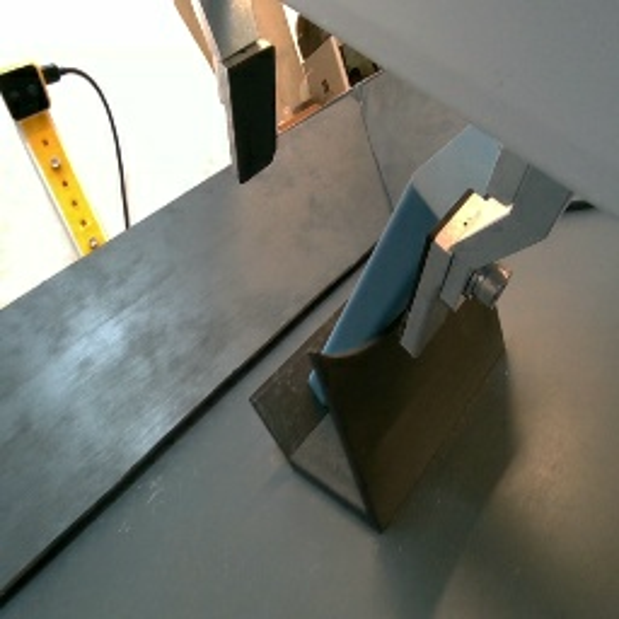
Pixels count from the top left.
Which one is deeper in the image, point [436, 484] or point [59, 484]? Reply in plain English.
The more distant is point [59, 484].
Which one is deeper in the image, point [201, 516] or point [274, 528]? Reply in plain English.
The more distant is point [201, 516].
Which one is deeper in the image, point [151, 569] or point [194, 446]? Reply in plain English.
The more distant is point [194, 446].
